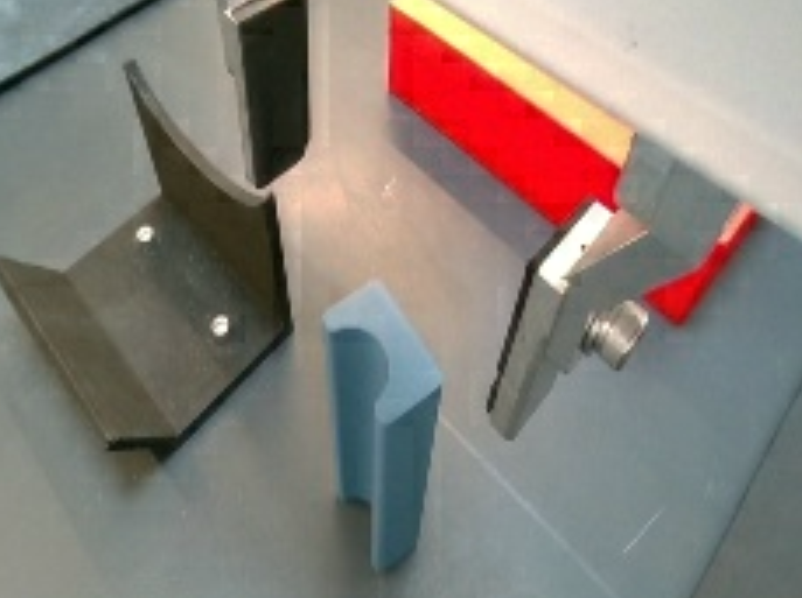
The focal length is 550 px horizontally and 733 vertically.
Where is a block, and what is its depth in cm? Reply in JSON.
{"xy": [372, 323], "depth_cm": 18.0}
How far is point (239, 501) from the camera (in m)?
0.263
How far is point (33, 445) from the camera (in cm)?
28.0
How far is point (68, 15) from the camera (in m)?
0.427
